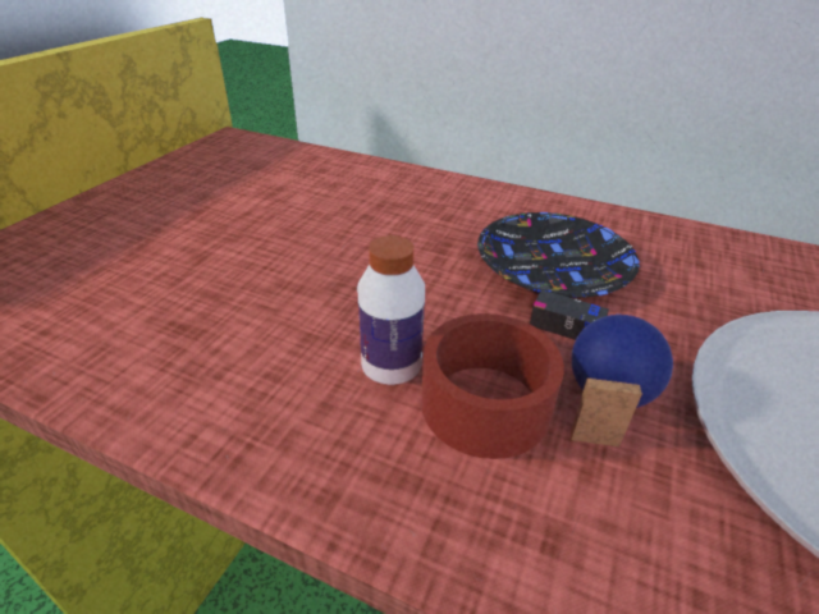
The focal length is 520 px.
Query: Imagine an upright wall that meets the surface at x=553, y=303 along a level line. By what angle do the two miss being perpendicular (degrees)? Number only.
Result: 1
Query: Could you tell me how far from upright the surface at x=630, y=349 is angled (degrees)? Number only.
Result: 55
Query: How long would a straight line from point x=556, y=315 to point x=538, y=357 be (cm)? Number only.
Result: 7.5
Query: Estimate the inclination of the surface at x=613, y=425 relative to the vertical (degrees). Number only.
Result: 0
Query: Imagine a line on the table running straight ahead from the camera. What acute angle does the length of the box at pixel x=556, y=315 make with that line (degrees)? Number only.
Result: 64
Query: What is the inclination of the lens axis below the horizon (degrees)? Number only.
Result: 38
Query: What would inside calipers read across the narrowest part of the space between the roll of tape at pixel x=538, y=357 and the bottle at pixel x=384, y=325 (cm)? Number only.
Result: 1.1
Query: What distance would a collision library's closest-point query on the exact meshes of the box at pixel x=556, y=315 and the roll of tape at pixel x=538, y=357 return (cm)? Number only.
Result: 5.5
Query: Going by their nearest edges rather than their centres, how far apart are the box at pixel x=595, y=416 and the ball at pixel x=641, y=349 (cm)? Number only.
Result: 0.8
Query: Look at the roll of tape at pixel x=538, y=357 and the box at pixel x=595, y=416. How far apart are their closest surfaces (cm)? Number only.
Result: 1.5
